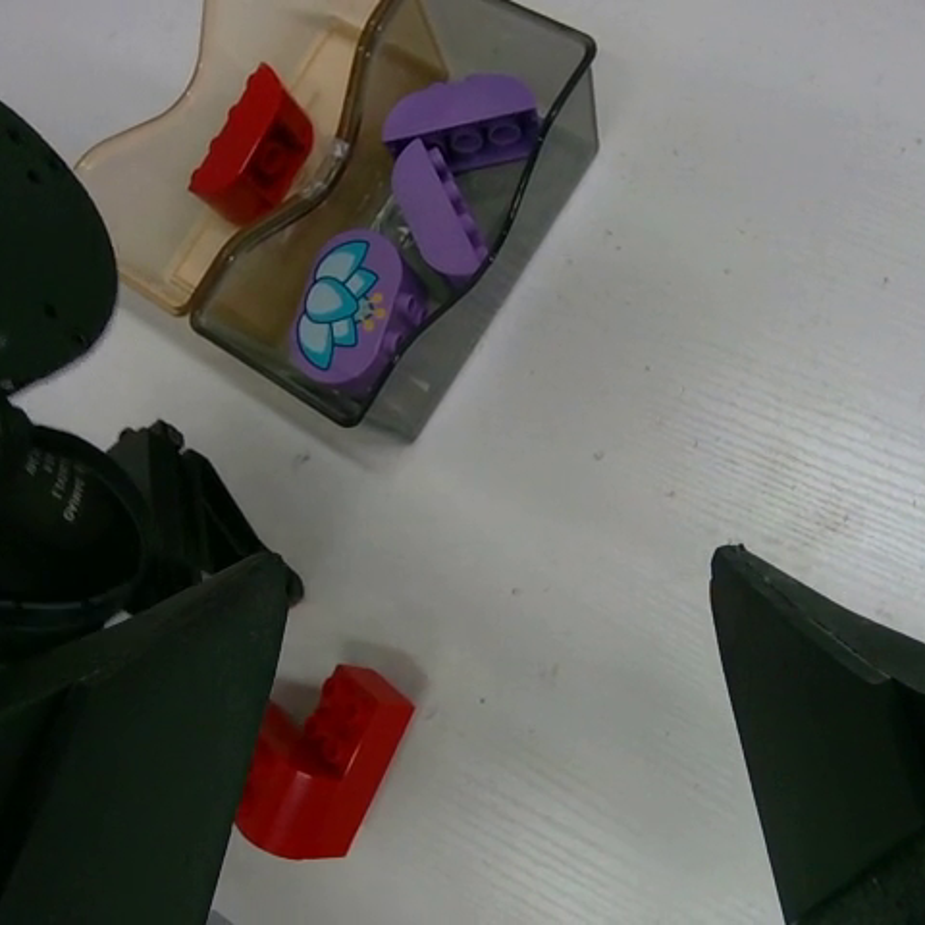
**Question:** Turned upside down by a half turn, would the image show the orange-tan translucent rectangular plastic bin at (162, 251) in its left half?
**Answer:** no

**Question:** Taking image rows numbered from the top, is the row of the red lego at (317, 775) minus the row of the short purple lego at (478, 120) positive or negative?
**Answer:** positive

**Question:** If a person has spotted the red lego at (317, 775), is looking leftward in the picture the right advice for finding the short purple lego at (478, 120)?
**Answer:** no

**Question:** Suppose I rotate this shot 90° counterclockwise to make it portrait. Will the red lego at (317, 775) sit higher or lower in the frame than the short purple lego at (478, 120)?
**Answer:** lower

